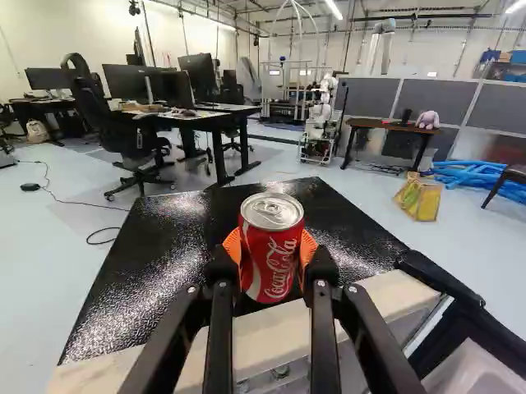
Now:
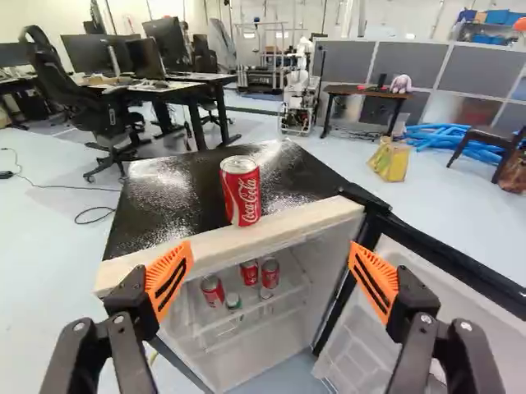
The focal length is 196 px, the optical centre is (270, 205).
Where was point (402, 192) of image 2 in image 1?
[434, 233]
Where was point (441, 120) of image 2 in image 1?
[471, 156]
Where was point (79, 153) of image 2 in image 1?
[106, 172]
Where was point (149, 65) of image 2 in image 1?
[181, 95]
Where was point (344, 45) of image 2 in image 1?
[368, 82]
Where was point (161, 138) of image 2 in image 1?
[184, 161]
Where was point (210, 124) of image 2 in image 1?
[232, 150]
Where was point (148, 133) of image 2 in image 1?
[172, 156]
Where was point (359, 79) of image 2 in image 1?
[382, 113]
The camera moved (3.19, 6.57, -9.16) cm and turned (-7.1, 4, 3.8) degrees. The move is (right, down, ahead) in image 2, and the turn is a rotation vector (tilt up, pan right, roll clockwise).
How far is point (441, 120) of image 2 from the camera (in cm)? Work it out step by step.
Same point in image 1: (471, 156)
Lens distortion: small
Corrected for the turn = (471, 156) rotated by (7.1, -4, -3.8) degrees = (448, 121)
Shift in x = 448 - 441 = 7 px, too small to triangulate
Depth: about 280.3 cm
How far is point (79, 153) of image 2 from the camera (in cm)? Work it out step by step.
Same point in image 1: (106, 172)
Lens distortion: too large to triangulate
Depth: about 239.1 cm
